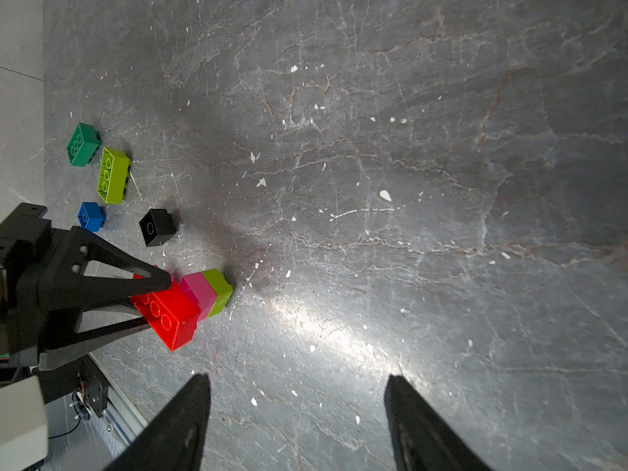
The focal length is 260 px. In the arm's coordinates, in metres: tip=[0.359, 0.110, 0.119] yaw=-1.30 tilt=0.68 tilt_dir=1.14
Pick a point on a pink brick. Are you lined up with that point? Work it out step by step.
Pink brick: at (196, 288)
Going straight down, the gripper lands at: (385, 306)
Gap right in the picture ~ -0.159 m
Gap up in the picture ~ -0.001 m
Picture right, in the arm's axes = (cos(yaw), sin(yaw)) = (cos(-1.30), sin(-1.30)) = (0.267, -0.964)
Picture up, in the arm's axes = (-sin(yaw), cos(yaw)) = (0.964, 0.267)
Move = gap right * picture right + gap up * picture up = -0.159 * (0.267, -0.964) + (-0.001) * (0.964, 0.267) = (-0.043, 0.153) m
Goal = tip + move = (0.359, 0.110) + (-0.043, 0.153) = (0.316, 0.263) m
Distance to move = sqrt((-0.043)**2 + 0.153**2) = 0.159 m
Lined up (within 0.02 m)? 0.159 >= 0.02, so no
